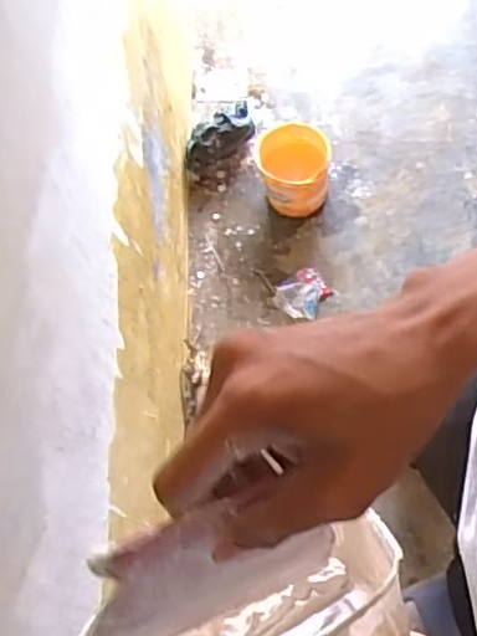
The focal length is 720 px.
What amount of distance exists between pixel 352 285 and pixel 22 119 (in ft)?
3.049

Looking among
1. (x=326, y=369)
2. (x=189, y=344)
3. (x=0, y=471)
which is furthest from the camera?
(x=189, y=344)

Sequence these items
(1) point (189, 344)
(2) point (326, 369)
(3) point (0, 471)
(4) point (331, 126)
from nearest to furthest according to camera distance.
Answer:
(2) point (326, 369), (3) point (0, 471), (1) point (189, 344), (4) point (331, 126)

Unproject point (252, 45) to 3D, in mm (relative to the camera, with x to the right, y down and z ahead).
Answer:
(36, -674, 1761)

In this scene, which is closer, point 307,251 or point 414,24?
point 307,251

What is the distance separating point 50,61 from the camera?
813 mm

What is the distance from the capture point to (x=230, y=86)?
5.685 ft

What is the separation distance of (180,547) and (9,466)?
1.444 feet

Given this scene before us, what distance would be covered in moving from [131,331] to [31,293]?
37.8 centimetres

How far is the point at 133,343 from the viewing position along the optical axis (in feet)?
3.700

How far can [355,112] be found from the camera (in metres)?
1.673

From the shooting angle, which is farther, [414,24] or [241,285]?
[414,24]

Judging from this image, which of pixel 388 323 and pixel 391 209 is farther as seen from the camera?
pixel 391 209

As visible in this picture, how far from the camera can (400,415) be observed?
27.4 centimetres

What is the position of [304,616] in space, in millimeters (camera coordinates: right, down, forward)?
(38, 170, 415)

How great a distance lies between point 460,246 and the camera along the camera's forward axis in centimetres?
156.1

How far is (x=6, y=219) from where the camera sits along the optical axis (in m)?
0.714

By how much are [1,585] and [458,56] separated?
5.081ft

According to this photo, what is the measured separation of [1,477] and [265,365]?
478 millimetres

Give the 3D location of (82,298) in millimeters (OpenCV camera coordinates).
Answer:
(-191, -25, 913)

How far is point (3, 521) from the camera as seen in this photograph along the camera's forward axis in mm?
674

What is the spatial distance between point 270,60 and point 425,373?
5.577 feet

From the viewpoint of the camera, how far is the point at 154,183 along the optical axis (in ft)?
4.305
